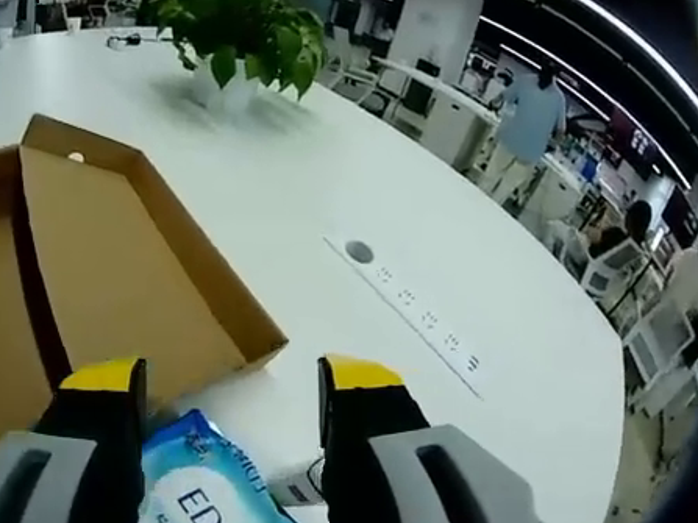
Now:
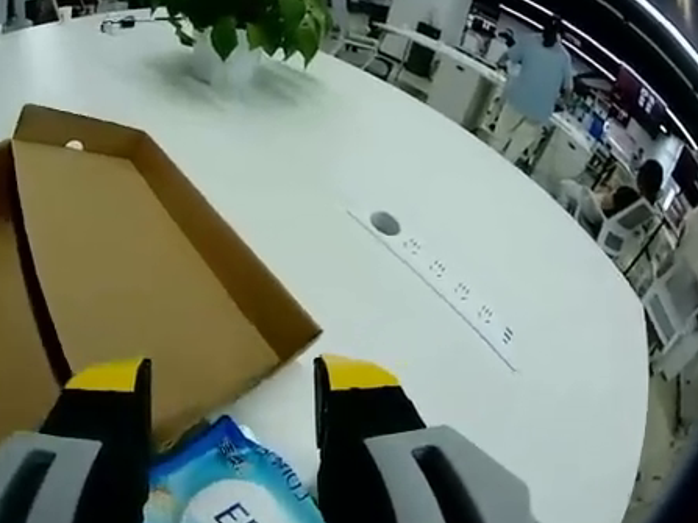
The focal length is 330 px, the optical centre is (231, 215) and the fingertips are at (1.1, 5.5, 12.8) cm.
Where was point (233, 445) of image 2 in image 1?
[199, 435]
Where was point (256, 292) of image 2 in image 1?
[231, 303]
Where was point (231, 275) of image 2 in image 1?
[209, 286]
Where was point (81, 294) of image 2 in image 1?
[77, 289]
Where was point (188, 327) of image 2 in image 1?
[166, 326]
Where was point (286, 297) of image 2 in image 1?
[258, 309]
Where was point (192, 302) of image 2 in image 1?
[172, 306]
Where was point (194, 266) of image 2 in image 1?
[176, 276]
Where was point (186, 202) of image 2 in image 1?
[174, 218]
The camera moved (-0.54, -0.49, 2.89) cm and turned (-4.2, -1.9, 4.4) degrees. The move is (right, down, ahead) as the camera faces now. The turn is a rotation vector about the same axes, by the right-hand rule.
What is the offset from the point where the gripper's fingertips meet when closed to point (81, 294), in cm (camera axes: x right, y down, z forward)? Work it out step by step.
In image 1: (77, 289)
Lens distortion: too large to triangulate
Depth ≈ 17.9 cm
Right of the camera ≈ -9.0 cm
Down from the camera ≈ 4.7 cm
Offset = (right, down, depth) − fingertips = (-9.0, 4.7, 17.9) − (1.1, 5.5, 12.8) = (-10.1, -0.8, 5.1) cm
Would closing now pinch that exact spot? no
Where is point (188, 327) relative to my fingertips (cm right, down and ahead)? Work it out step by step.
In image 1: (166, 326)
Lens distortion: too large to triangulate
Depth ≈ 20.9 cm
Right of the camera ≈ -2.9 cm
Down from the camera ≈ 7.4 cm
Offset = (right, down, depth) − fingertips = (-2.9, 7.4, 20.9) − (1.1, 5.5, 12.8) = (-4.0, 1.9, 8.1) cm
Would closing now pinch that exact spot? no
